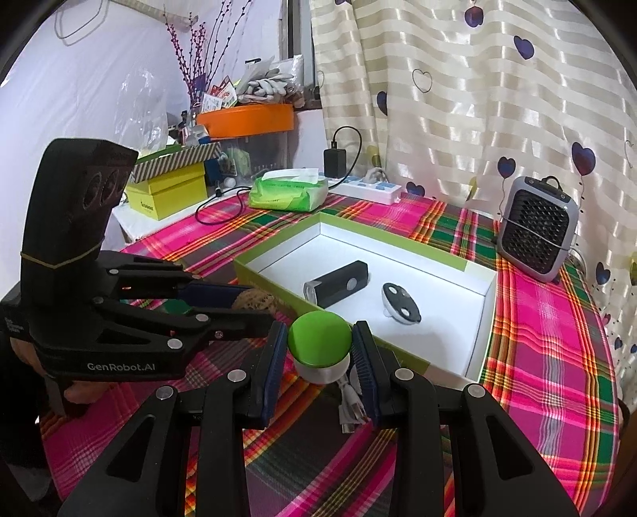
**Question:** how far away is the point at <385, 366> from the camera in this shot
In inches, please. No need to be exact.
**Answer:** The depth is 3 inches.

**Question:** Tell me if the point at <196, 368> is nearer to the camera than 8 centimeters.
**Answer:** no

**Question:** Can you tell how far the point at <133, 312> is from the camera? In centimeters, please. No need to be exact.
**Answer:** It's 9 centimeters away.

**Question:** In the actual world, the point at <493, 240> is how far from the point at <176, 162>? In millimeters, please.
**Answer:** About 633 millimeters.

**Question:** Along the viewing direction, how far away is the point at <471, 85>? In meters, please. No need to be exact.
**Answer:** The point at <471, 85> sits about 0.31 meters away.

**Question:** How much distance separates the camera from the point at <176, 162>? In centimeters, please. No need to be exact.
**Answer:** That's 42 centimeters.

